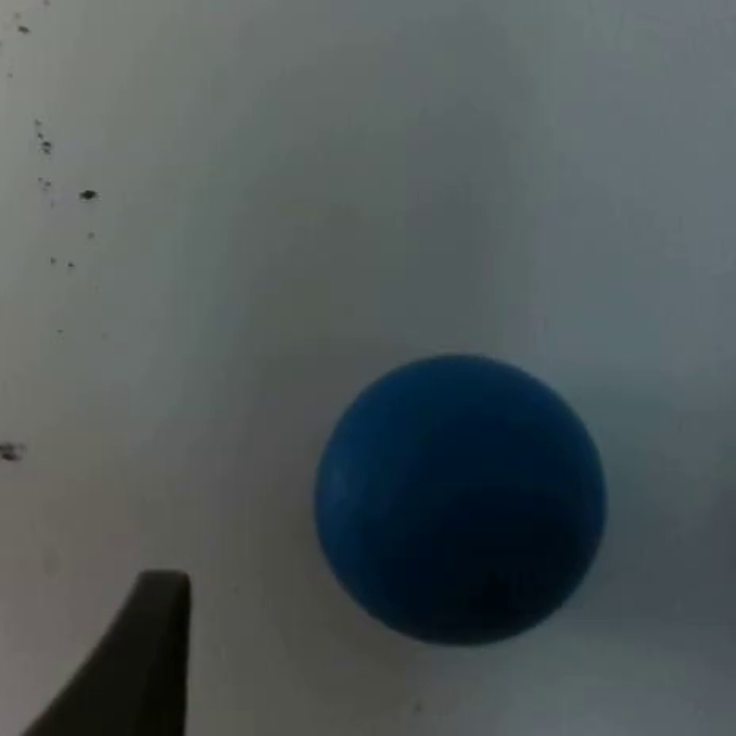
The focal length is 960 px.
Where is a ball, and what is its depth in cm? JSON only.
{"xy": [460, 494], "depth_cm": 13.6}
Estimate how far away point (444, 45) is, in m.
0.174
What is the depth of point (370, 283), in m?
0.175
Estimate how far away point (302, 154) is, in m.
0.176
